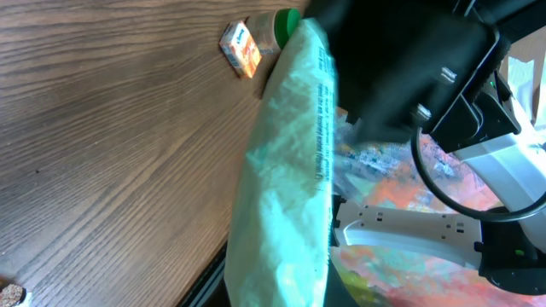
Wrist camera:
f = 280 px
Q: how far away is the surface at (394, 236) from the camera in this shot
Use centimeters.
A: 40.7 centimeters.
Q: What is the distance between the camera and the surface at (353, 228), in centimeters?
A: 43.1 centimeters.
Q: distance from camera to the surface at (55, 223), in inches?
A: 9.7 inches.
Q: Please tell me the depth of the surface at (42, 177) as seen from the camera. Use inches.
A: 9.3 inches.
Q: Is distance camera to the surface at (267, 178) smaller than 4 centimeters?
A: No.
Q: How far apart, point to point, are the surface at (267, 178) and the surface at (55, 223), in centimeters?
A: 26.4 centimeters.
